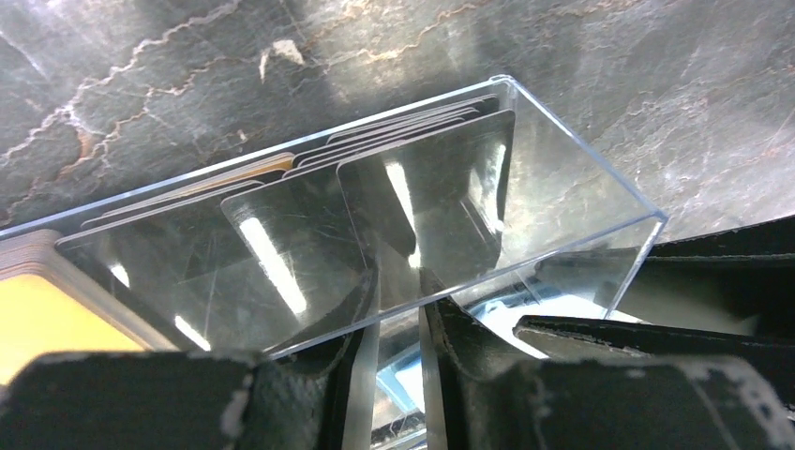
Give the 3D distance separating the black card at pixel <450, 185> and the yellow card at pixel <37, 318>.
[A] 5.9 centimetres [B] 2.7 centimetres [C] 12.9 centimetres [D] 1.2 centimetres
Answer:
C
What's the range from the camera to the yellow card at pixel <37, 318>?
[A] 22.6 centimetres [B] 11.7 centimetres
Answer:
B
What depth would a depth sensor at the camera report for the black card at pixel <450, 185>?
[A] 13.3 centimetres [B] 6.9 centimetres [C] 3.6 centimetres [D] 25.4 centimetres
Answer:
A
